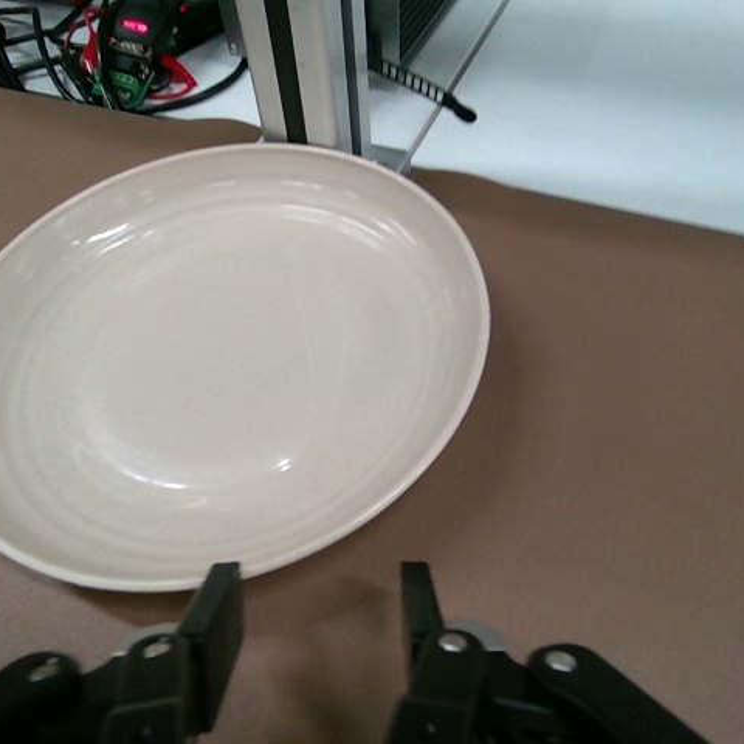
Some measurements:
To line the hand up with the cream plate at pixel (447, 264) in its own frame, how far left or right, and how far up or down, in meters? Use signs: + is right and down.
(+0.044, -0.093)
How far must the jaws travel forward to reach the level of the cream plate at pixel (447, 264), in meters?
0.070
